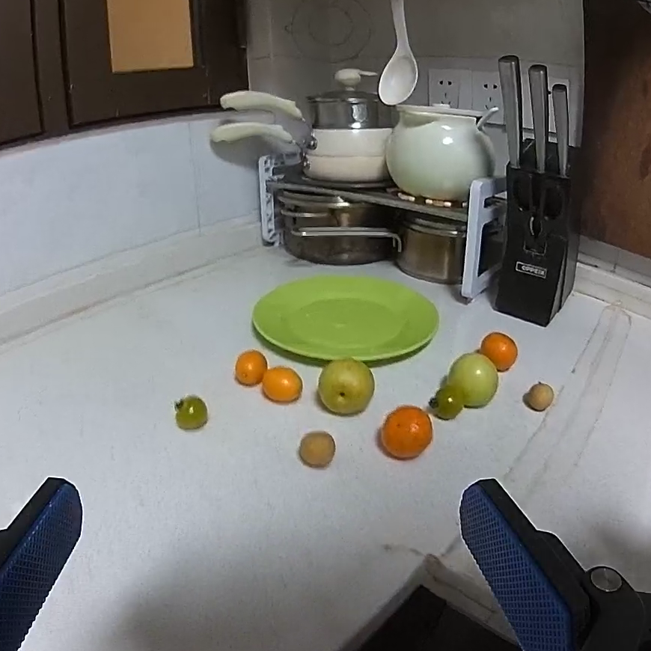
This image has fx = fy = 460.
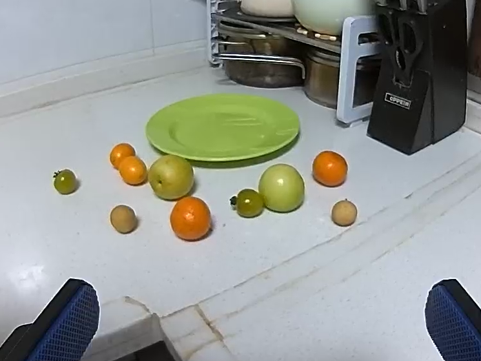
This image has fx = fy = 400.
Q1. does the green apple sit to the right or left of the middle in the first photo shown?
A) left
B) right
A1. B

